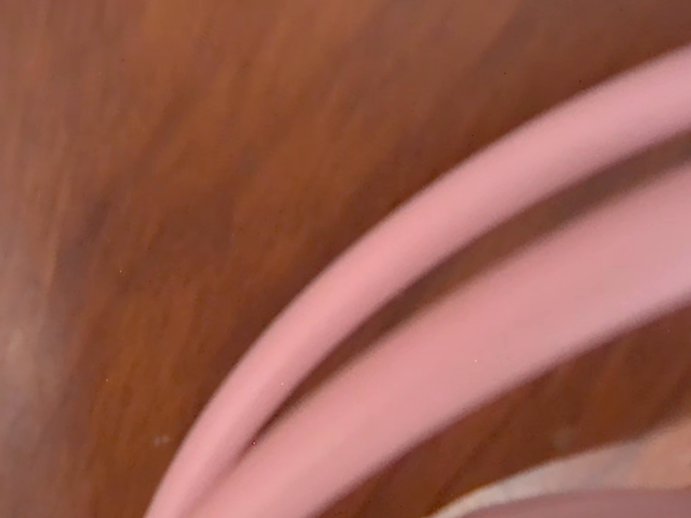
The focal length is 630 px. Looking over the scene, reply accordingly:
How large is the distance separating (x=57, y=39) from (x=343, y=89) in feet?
0.09

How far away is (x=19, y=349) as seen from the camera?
0.06m

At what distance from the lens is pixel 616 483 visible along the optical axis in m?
0.08

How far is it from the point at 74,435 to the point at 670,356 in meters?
0.07

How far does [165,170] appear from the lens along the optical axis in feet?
0.20

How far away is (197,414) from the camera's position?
68 mm

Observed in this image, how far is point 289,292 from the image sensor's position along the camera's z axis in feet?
0.22

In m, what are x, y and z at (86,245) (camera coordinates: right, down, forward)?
(-0.026, -0.001, 0.061)

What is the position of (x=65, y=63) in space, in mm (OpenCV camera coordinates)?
(-25, -16, 56)

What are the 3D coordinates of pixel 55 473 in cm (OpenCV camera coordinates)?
(-3.4, 2.4, 6.7)

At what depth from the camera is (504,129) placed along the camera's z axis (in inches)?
2.57

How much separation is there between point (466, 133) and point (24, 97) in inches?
1.62

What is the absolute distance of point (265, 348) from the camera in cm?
6.5

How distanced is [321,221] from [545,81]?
0.91 inches

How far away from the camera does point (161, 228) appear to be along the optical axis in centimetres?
6.2

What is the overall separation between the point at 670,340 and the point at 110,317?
6.1 centimetres

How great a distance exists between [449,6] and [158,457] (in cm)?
5.2

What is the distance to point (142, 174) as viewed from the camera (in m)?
0.06
